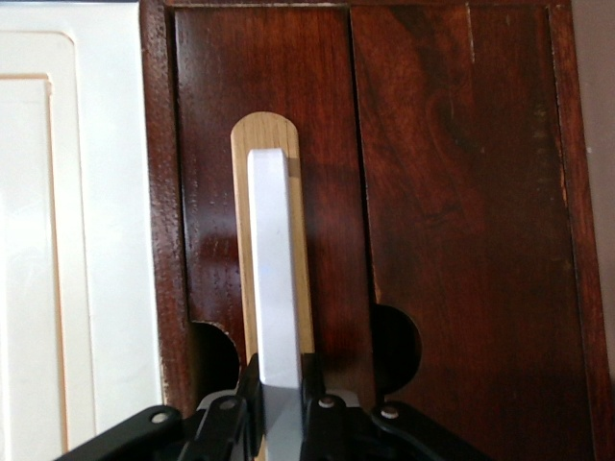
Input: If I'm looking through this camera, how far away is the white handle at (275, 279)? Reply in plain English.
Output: Depth: 13.1 cm.
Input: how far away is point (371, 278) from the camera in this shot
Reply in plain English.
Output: Its depth is about 16.7 cm.
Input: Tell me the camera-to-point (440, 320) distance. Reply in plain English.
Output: I'd say 16.7 cm.
